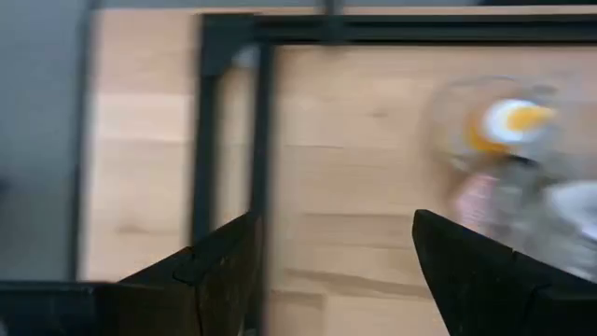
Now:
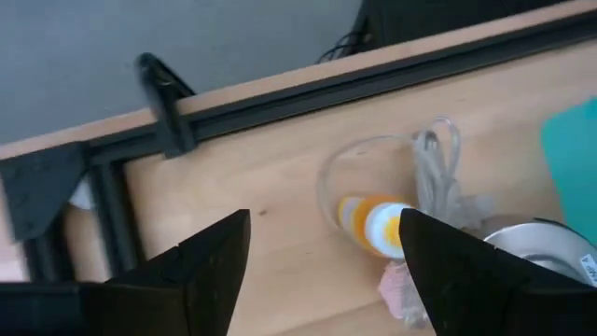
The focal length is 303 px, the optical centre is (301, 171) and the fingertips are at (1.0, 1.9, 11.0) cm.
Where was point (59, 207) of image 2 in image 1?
[227, 61]
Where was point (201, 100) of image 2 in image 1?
[361, 6]
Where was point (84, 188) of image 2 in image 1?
[248, 51]
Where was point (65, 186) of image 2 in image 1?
[234, 46]
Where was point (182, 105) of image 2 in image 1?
[341, 8]
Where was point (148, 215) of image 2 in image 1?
[286, 89]
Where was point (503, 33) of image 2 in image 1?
out of view
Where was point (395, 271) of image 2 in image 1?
[485, 182]
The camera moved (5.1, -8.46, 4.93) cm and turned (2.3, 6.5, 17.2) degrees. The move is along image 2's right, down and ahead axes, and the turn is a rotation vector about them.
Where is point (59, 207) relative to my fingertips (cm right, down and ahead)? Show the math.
Same point in image 1: (227, 61)
Lens distortion: small
With the camera's turn undone = (227, 61) rotated by (-2.3, -6.5, -17.2) degrees = (162, 103)
Parallax in y = 103 - 207 = -104 px
Pixels from centre = 103 - 171 = -68 px
Depth = (focal length * move down - pixels from centre * move ahead) / parallax = (303 * (-8.46) - (-68) * 4.93) / (-104) = (-2563.38 - (-335.24)) / (-104) = -2228.14 / (-104) = 21.4 cm
Right of the camera: about -17.3 cm
Down from the camera: about 2.6 cm
Offset = (right, down, depth) - fingertips = (-17.3, 2.6, 21.4) - (1.0, 1.9, 11.0) = (-18.3, 0.7, 10.4) cm
Would the fingertips close on that exact spot? no
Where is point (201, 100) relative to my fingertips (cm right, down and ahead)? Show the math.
Same point in image 1: (361, 6)
Lens distortion: small
With the camera's turn undone = (361, 6) rotated by (-2.3, -6.5, -17.2) degrees = (278, 17)
Parallax in y = 17 - 100 = -83 px
Pixels from centre = 17 - 171 = -154 px
Depth = (focal length * move down - pixels from centre * move ahead) / parallax = (303 * (-8.46) - (-154) * 4.93) / (-83) = (-2563.38 - (-759.22)) / (-83) = -1804.16 / (-83) = 21.7 cm
Right of the camera = (x - centre x) * depth / focal length = (201 - 301) * 21.7 / 303 = -7.2 cm
Down from the camera = (y - centre y) * depth / focal length = (100 - 171) * 21.7 / 303 = -5.1 cm
Offset = (right, down, depth) - fingertips = (-7.2, -5.1, 21.7) - (1.0, 1.9, 11.0) = (-8.2, -7.0, 10.7) cm
Would the fingertips close on that exact spot? no
